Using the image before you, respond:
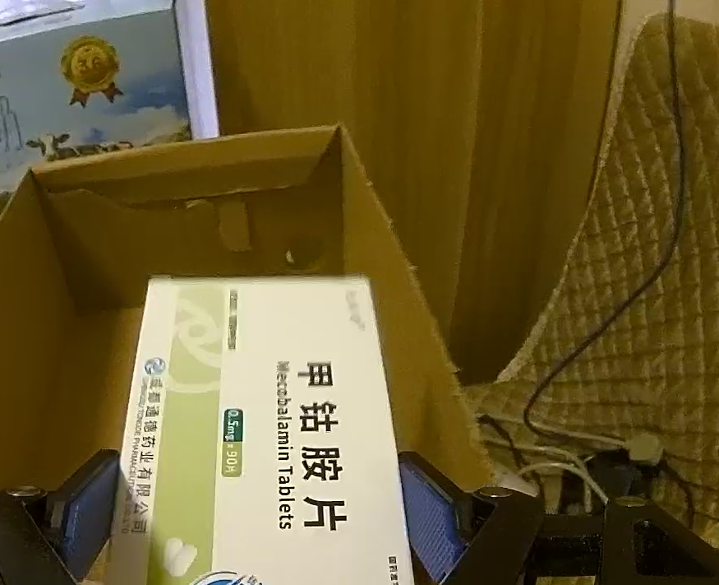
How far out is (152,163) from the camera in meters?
0.366

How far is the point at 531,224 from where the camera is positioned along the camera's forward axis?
0.824 meters

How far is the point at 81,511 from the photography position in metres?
0.098

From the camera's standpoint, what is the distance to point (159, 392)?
0.453 ft

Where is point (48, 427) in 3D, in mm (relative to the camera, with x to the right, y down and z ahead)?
(-183, 81, 328)

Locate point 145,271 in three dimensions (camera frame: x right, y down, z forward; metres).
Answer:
(-0.150, -0.015, 0.415)

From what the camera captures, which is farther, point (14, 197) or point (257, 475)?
point (14, 197)

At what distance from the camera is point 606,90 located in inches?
28.53

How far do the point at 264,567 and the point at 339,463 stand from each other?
29 mm

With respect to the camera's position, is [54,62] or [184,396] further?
[54,62]

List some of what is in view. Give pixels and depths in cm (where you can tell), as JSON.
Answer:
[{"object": "pill box", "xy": [285, 446], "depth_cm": 13.3}, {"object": "cable", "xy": [676, 91]}]

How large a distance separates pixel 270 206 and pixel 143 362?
0.885 feet

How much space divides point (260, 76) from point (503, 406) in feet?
1.636

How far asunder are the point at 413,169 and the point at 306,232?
12.96 inches

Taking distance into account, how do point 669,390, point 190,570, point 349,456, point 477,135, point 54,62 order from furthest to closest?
point 477,135
point 669,390
point 54,62
point 349,456
point 190,570

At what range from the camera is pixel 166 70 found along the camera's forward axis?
1.427 feet

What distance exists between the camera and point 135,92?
0.438m

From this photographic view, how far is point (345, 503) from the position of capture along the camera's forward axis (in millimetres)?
125
